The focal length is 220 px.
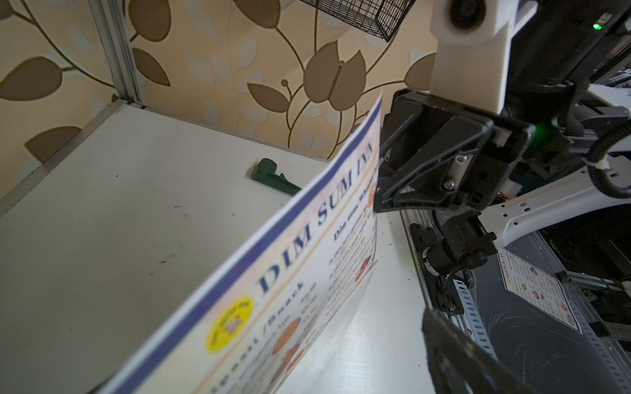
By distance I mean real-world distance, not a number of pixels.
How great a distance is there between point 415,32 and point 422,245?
44.4 cm

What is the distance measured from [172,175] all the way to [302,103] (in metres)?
0.346

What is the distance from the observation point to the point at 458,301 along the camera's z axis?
18.40 inches

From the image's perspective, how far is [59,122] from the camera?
1.288 ft

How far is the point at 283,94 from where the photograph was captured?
0.560 m

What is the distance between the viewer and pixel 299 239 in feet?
0.279

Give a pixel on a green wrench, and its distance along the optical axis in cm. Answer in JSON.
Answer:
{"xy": [270, 174], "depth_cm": 48.8}

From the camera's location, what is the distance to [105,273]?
1.004 ft

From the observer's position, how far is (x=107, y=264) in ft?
1.026

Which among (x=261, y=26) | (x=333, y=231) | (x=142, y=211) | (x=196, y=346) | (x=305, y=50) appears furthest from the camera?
(x=305, y=50)

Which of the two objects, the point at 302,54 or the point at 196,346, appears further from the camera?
the point at 302,54

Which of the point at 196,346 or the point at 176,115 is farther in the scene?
the point at 176,115

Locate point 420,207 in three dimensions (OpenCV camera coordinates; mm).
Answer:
(78, 7, 162)

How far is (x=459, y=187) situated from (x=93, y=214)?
49.0 cm

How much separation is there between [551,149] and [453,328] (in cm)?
25.5

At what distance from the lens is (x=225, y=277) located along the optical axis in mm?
63

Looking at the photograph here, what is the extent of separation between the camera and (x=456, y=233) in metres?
0.434

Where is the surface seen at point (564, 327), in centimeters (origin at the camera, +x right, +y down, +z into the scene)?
(60.8, 29.9, 53.2)
